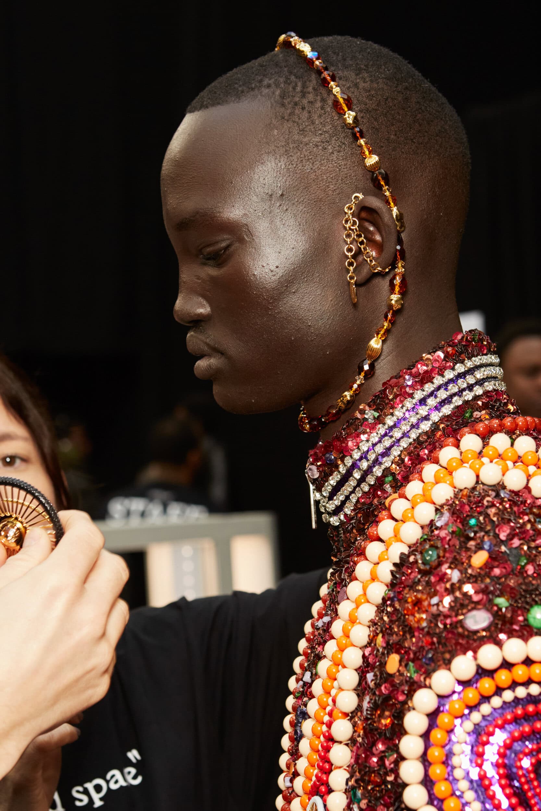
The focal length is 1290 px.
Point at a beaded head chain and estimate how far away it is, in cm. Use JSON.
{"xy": [353, 233], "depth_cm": 81.6}
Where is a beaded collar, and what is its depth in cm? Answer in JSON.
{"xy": [400, 424], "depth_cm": 79.9}
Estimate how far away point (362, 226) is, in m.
0.822
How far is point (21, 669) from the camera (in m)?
0.723
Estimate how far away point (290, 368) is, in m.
0.828
